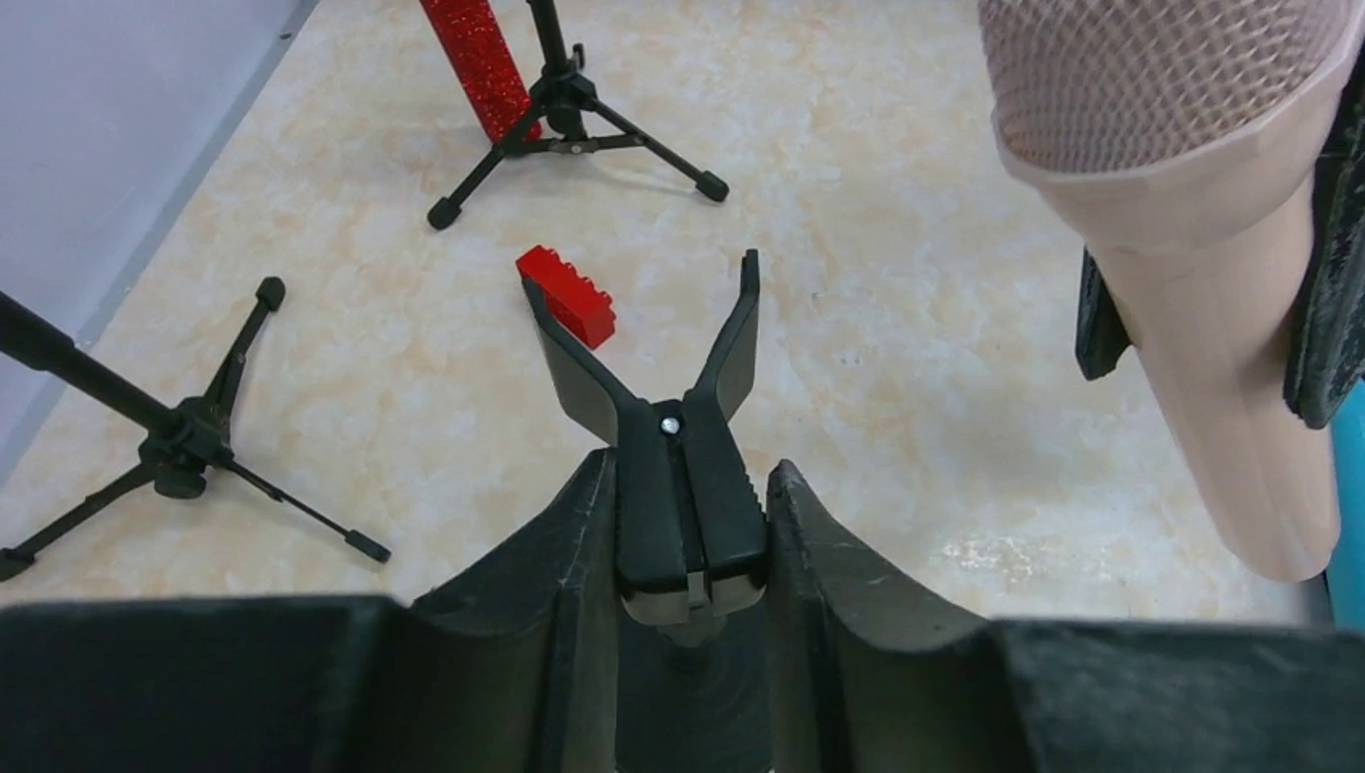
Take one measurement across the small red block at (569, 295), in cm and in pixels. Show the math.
Physical size ≈ 7.1 cm
Edge pixels: (524, 255), (613, 334)
Apparent size = √((613 − 524)² + (334 − 255)²) = 119 px
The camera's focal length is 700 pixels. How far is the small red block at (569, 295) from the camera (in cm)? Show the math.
Distance from the camera = focal length × physical size / apparent size = 700 × 7.1 / 119 = 41.8 cm
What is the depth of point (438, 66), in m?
0.56
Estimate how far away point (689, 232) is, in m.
0.46
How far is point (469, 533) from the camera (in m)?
0.37
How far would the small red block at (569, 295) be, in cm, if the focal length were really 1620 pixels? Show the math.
Distance from the camera = focal length × physical size / apparent size = 1620 × 7.1 / 119 = 96.7 cm
